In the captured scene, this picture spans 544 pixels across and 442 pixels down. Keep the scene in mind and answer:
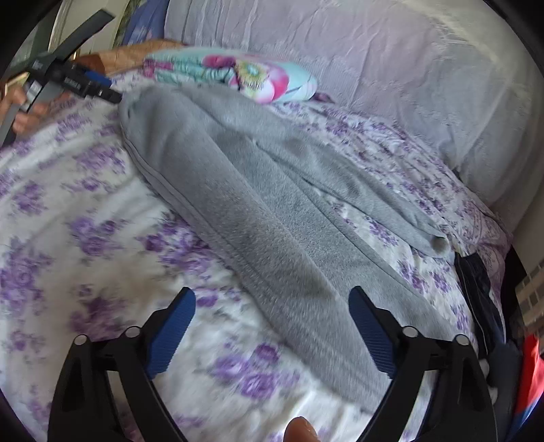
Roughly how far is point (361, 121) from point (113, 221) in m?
0.634

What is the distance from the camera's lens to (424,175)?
0.470 m

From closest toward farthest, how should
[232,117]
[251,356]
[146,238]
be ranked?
[251,356] → [146,238] → [232,117]

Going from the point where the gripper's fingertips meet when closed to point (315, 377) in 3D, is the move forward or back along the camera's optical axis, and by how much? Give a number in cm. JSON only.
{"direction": "back", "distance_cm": 2.1}

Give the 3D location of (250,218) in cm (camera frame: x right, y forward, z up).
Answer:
(-1.9, 17.2, 1.2)

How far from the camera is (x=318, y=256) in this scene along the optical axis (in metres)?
0.193

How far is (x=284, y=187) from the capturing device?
22.3cm

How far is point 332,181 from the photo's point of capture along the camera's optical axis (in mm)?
269

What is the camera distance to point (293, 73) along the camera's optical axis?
0.462 m

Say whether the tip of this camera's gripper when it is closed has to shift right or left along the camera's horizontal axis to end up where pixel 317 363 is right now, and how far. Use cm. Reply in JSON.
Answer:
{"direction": "right", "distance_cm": 2.8}

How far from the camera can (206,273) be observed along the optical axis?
146 mm

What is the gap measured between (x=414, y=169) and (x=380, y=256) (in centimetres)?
42.8

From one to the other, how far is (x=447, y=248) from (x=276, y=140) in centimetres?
36.0

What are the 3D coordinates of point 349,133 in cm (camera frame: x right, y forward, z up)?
(21.1, 51.3, 27.8)

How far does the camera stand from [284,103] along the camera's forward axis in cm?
52.0

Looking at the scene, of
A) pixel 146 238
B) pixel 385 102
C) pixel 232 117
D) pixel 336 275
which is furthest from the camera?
pixel 385 102

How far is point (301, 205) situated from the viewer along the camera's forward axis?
224 mm

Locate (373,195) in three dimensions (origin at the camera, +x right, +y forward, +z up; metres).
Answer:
(0.150, 0.288, 0.056)

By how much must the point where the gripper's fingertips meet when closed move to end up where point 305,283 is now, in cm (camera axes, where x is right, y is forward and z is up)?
(2.3, 2.3, -0.2)

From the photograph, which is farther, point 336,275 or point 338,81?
point 338,81

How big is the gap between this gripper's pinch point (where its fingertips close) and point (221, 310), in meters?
0.039

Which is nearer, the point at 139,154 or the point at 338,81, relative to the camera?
the point at 139,154

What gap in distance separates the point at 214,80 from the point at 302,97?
13.43 inches

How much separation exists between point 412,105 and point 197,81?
624mm

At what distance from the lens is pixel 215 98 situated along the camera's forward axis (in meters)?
0.246

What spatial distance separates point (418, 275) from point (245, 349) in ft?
0.843
